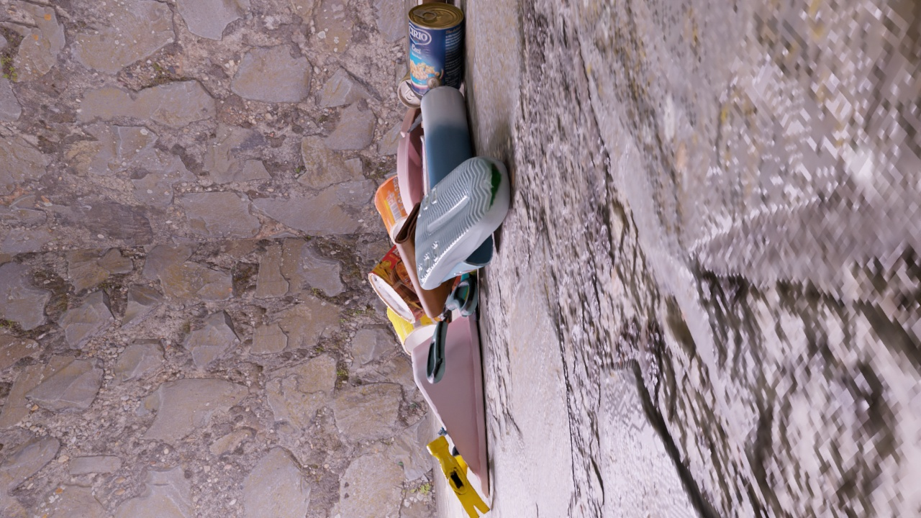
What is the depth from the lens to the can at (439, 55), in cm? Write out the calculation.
Opposite edges: (422, 4), (422, 95)
True size across the line of sight ≈ 13.0 cm
Apparent size = 95 - 4 = 91 px
Focal length ≈ 660 px
Distance from the camera = focal length × true size / apparent size = 660 × 13.0 / 91 = 94.3 cm
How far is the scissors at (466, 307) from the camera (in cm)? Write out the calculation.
Opposite edges: (476, 274), (426, 374)
True size across the line of sight ≈ 15.6 cm
Apparent size = √((476 - 426)² + (374 - 274)²) = 112 px
Distance from the camera = focal length × true size / apparent size = 660 × 15.6 / 112 = 91.9 cm
